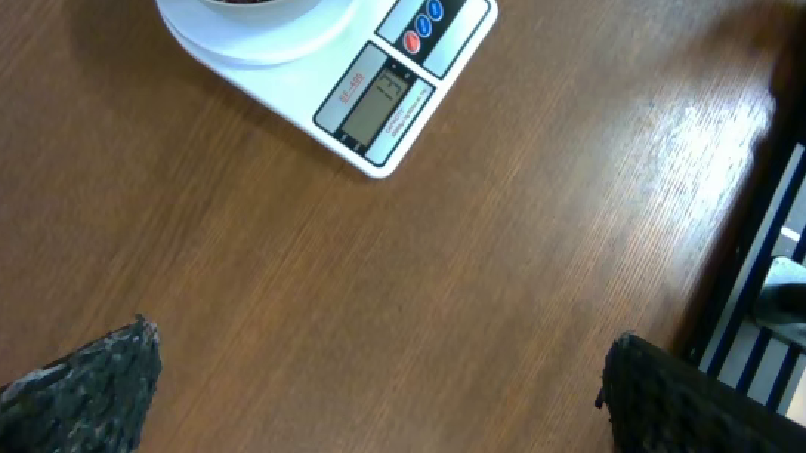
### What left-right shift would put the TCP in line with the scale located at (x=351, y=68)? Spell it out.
Twenty-five millimetres to the left.

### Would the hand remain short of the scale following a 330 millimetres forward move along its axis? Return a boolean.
False

